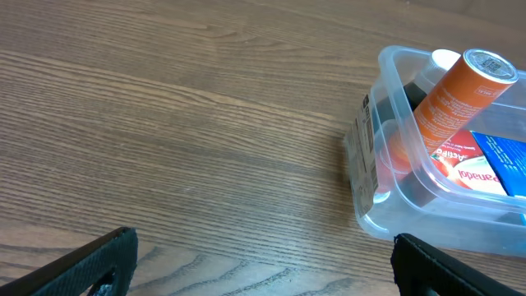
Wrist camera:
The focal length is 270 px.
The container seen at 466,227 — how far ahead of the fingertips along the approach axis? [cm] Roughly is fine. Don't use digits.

eight centimetres

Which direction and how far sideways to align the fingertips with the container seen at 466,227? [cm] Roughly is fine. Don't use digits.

fifteen centimetres right

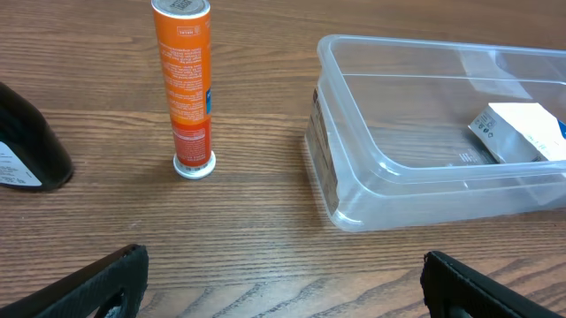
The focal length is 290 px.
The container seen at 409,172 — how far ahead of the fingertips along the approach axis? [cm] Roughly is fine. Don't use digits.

seven centimetres

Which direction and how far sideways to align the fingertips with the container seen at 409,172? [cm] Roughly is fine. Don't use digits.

seven centimetres right

